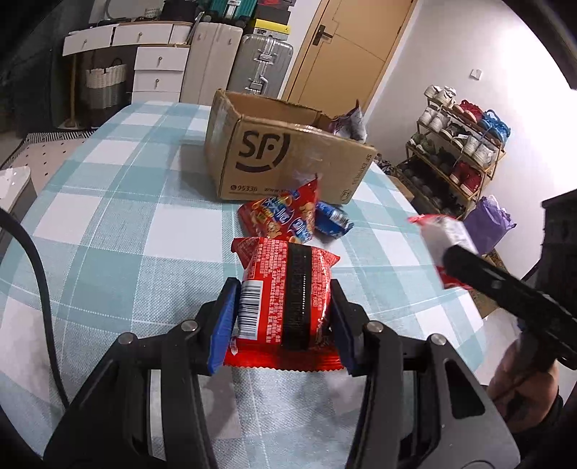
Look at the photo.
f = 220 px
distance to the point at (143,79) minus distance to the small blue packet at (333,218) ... 85.3 centimetres
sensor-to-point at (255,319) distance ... 9.3 centimetres
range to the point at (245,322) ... 9.3 centimetres
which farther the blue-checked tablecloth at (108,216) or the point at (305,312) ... the blue-checked tablecloth at (108,216)
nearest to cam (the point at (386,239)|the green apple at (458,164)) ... green apple not visible
